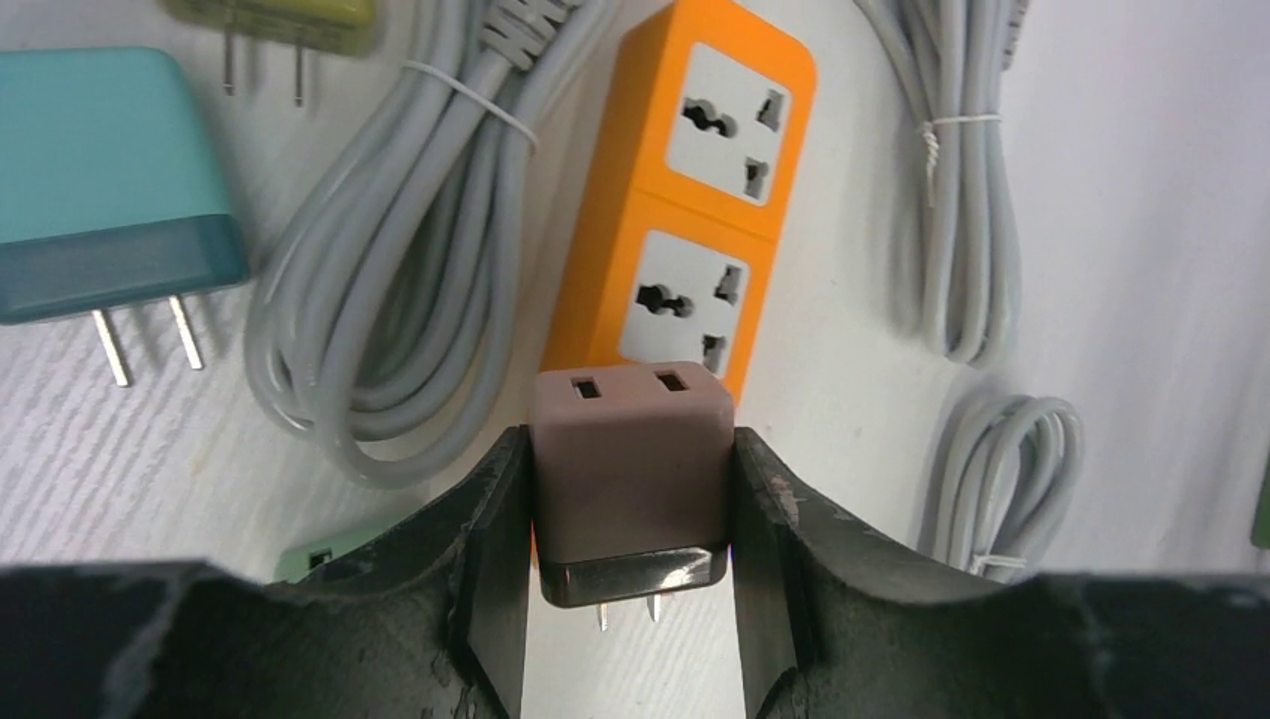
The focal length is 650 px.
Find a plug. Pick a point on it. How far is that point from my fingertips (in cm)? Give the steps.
Where the fingertips would meet: at (636, 443), depth ≈ 14.9 cm
Plug: at (120, 235), depth ≈ 11.8 cm
Ahead = object depth - fingertip depth = 11.8 - 14.9 = -3.1 cm
Right of the fingertips ≈ -9.5 cm
Down from the fingertips ≈ -4.2 cm
Straight-line distance = √(ahead² + right² + down²) = √((-3.1)² + (-9.5)² + (-4.2)²) = 10.8 cm
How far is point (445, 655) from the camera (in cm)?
7.4
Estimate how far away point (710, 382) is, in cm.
13.6
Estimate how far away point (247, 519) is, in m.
0.154
